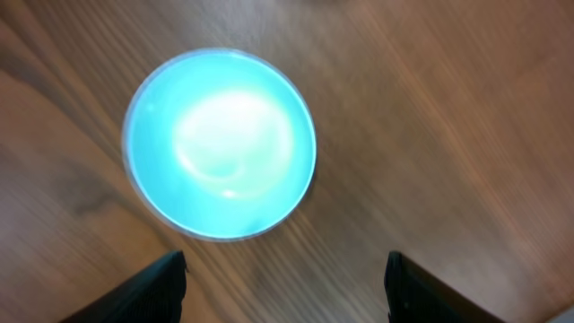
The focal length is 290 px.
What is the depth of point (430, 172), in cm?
24.5
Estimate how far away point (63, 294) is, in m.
0.266
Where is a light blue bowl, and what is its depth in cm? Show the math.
Position in the image: (220, 144)
Endpoints: (124, 144), (315, 144)
Size in the image = 315 − 124 = 191 px
True size ≈ 14.6 cm
Distance from the camera = focal length × true size ÷ size in the image = 290 × 14.6 ÷ 191 = 22.2 cm
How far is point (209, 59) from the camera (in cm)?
22.0
